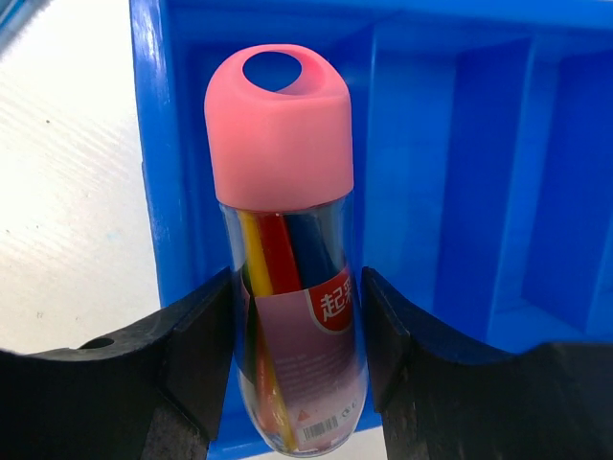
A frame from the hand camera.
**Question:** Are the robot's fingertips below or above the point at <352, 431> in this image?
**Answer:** above

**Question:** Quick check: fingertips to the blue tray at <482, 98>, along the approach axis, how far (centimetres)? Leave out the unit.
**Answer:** 11.1

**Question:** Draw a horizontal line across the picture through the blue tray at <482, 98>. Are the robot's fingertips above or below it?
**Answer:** below

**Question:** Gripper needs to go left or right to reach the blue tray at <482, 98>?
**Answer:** right

